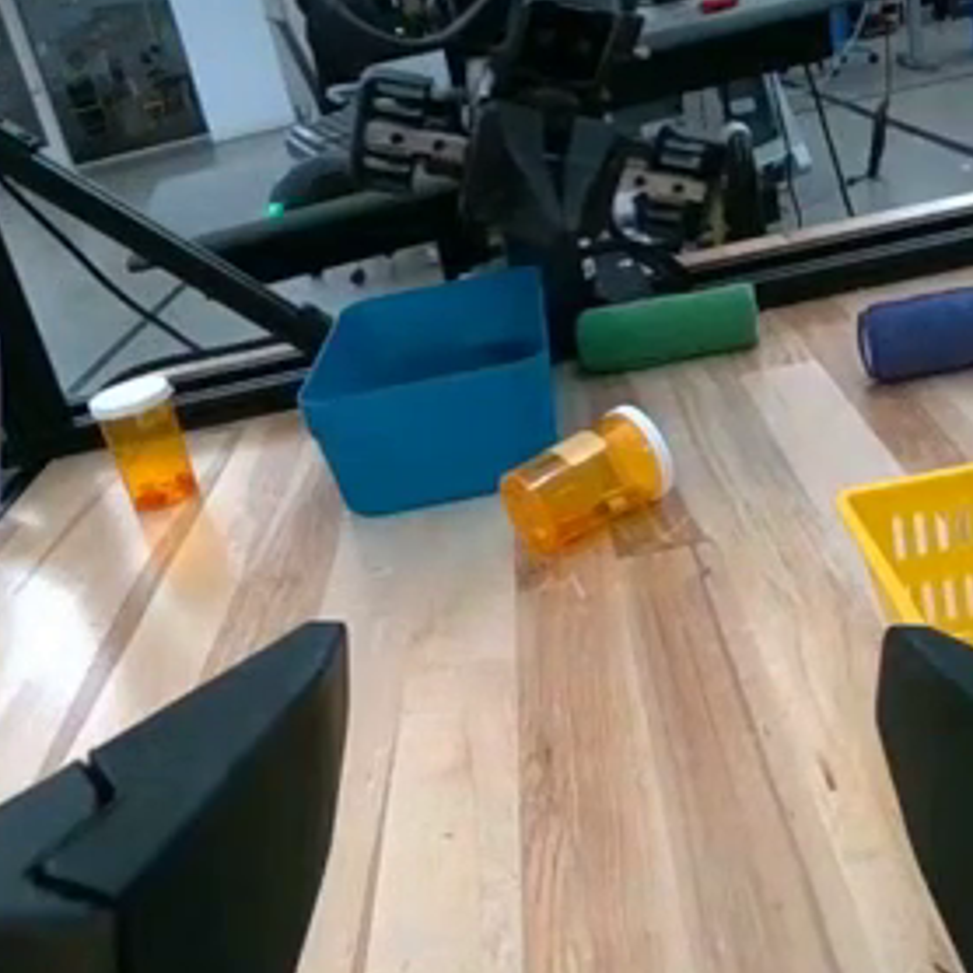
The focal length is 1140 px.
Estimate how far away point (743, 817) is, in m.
0.332
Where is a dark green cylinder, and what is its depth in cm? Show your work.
Location: (666, 327)
Edge pixels: (579, 346), (757, 312)
Span in the image = √((757 − 579)² + (346 − 312)²) = 181 px
True span ≈ 11.0 cm
Depth = focal length × true span / span in the image = 1140 × 11.0 / 181 = 69.3 cm
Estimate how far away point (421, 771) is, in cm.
38.3
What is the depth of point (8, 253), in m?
0.745
